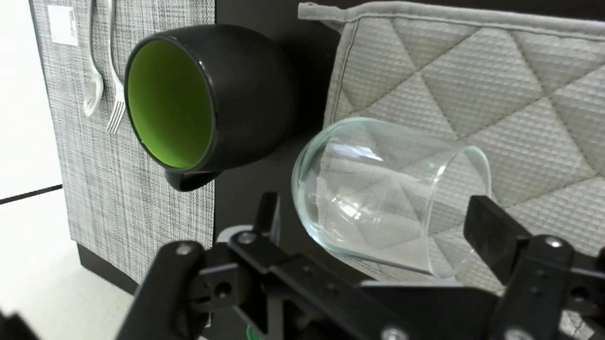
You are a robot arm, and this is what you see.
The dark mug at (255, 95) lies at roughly nine inches from the camera.
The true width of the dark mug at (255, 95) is five inches.
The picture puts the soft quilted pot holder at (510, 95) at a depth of eight inches.
